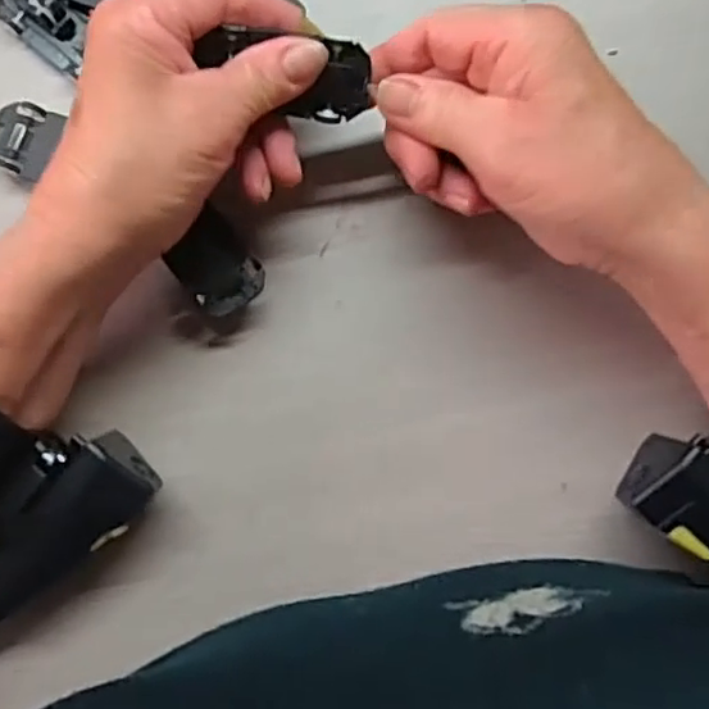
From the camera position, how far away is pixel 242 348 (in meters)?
0.33

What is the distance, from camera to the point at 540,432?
1.087 feet

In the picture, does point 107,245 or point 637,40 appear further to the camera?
point 637,40

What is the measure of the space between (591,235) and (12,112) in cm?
23.6

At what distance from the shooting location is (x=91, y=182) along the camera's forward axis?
0.832ft

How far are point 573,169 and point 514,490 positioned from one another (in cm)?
13.4

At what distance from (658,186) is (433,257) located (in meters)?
0.10

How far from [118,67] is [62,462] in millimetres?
138

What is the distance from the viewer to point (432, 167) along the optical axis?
29.0cm

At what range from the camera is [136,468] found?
298mm

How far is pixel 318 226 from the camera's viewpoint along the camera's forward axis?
1.093 feet

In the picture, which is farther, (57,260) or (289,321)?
(289,321)

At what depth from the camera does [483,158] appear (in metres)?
0.27

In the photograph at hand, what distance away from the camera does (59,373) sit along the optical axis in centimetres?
28.8

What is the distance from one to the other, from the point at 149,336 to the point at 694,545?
0.21 metres

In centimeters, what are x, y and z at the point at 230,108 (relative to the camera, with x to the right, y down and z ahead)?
(-4.2, -8.2, 26.1)

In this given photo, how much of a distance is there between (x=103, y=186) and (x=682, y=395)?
0.729 ft

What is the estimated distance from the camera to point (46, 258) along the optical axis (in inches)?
10.02

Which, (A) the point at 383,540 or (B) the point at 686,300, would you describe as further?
(A) the point at 383,540

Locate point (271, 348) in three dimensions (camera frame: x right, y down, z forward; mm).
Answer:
(-34, -3, 333)

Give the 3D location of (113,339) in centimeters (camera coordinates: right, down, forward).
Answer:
(-9.6, -0.7, 32.1)
